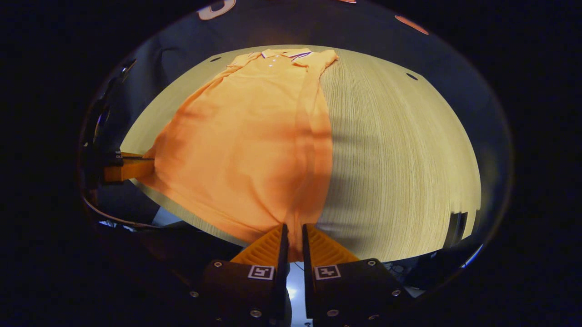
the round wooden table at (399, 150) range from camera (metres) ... 0.16
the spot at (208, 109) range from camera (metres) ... 0.20
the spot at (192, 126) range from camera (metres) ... 0.19
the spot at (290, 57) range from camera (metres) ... 0.30
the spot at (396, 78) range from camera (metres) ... 0.27
